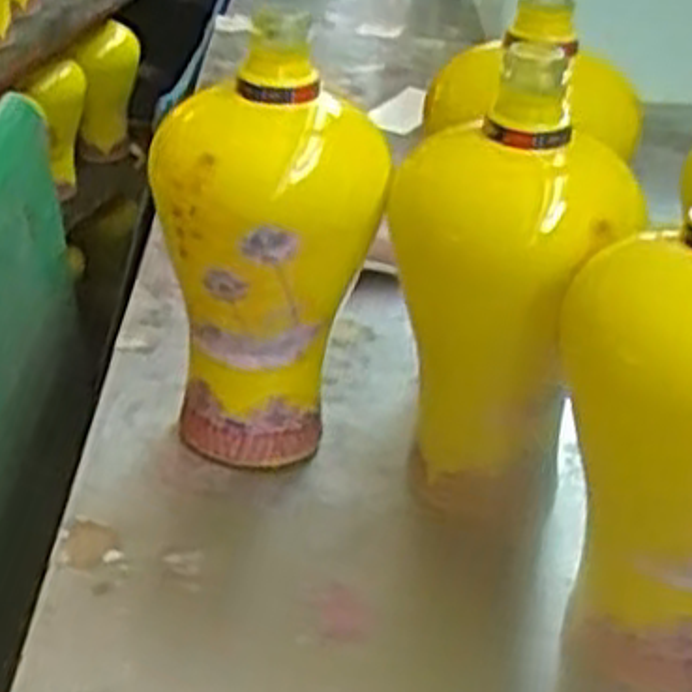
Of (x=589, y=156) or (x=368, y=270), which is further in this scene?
(x=368, y=270)

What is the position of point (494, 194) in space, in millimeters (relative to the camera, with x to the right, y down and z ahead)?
(59, -61, 531)

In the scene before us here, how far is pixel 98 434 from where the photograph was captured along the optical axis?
645 mm

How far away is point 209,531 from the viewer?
59.2 centimetres

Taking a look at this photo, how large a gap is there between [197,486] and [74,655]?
123 millimetres

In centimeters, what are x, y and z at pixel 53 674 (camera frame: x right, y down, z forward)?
(-11.1, 12.4, 50.9)

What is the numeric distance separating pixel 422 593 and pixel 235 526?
8.9 cm

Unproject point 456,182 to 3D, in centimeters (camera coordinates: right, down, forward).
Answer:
(4.5, -6.6, 53.7)

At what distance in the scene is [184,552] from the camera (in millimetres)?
576

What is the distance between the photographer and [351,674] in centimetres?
53.6

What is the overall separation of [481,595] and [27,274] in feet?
1.551

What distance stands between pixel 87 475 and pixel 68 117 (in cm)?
90.2

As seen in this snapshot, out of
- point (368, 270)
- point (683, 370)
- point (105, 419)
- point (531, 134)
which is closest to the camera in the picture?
point (683, 370)

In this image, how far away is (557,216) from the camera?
1.793 feet

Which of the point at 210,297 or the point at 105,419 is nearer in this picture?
the point at 210,297

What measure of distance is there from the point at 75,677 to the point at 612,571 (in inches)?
8.19

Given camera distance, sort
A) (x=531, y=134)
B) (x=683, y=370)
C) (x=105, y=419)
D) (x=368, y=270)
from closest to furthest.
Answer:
(x=683, y=370)
(x=531, y=134)
(x=105, y=419)
(x=368, y=270)

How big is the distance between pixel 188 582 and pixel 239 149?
18.4cm

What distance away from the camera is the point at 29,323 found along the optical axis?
91.3cm

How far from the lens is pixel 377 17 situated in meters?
1.239

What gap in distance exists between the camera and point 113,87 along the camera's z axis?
152.6 centimetres

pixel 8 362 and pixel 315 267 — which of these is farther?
pixel 8 362

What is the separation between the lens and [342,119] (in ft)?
1.858
